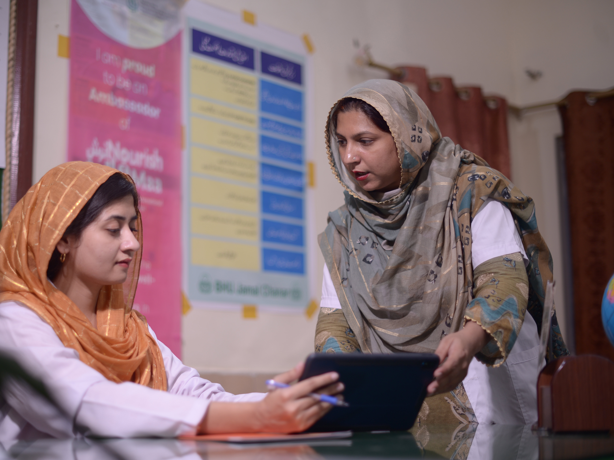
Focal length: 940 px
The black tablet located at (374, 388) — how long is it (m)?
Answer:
Approximately 0.22 meters.
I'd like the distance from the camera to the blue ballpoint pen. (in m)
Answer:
Approximately 1.54 meters.
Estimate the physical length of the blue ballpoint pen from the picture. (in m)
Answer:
Approximately 0.14 meters.
